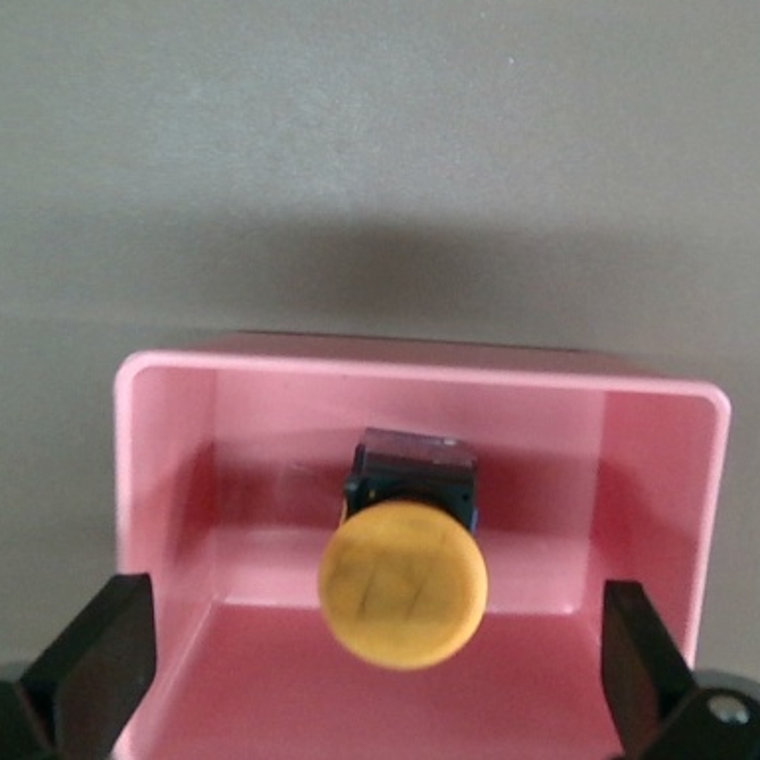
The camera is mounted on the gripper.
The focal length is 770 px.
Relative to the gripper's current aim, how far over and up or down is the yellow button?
right 0.3 cm, then up 0.1 cm
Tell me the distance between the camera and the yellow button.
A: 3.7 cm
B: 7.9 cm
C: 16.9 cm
C
